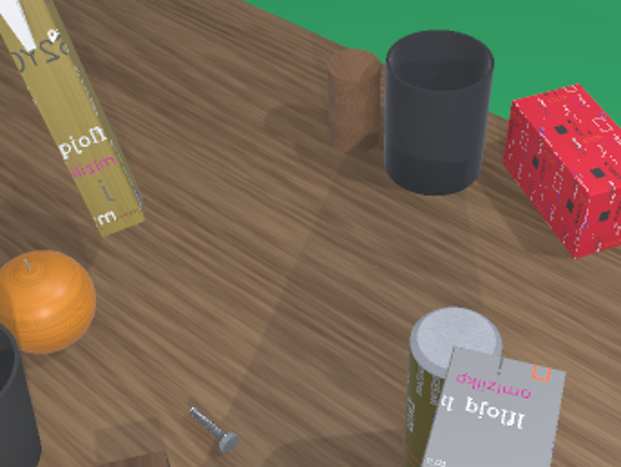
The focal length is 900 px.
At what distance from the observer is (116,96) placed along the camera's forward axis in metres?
0.911

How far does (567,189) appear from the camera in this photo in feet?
2.337

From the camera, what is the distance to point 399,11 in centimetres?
245.0

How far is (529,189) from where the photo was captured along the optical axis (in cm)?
77.7

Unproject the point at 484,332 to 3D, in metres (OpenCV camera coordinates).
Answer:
(0.101, 0.057, 0.519)

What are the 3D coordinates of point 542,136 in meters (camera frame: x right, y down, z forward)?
(0.189, -0.079, 0.731)

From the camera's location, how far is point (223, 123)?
0.874 m

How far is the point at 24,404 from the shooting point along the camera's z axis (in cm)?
57.7

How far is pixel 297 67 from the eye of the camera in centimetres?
93.3

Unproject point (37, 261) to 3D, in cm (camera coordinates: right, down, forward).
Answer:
(-19.7, 2.0, 66.1)

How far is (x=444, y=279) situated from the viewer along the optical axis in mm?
724

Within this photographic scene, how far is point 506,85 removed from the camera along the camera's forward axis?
220.4cm
